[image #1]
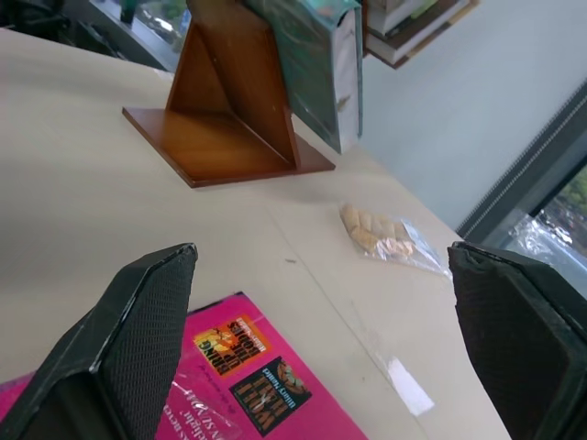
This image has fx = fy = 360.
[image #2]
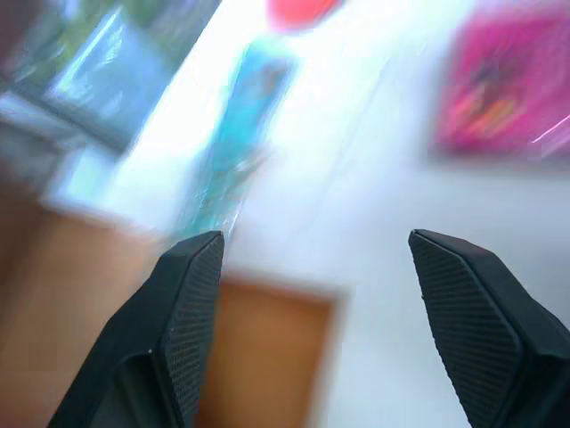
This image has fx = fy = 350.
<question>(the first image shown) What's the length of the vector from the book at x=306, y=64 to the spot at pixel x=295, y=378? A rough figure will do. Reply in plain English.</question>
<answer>Straight line: 260 mm.</answer>
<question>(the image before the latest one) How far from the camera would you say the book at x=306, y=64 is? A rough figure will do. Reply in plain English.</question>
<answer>The book at x=306, y=64 sits about 326 mm away.</answer>
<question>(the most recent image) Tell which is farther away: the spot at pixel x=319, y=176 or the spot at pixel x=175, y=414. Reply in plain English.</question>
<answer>Looks like the spot at pixel x=319, y=176.</answer>
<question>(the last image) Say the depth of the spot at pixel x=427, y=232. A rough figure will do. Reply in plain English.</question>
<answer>99 mm.</answer>
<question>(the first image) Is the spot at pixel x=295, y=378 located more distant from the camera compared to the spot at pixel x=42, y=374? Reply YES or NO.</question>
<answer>YES</answer>
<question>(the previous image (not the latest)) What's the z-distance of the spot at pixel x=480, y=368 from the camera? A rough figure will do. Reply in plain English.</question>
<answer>That's 84 mm.</answer>
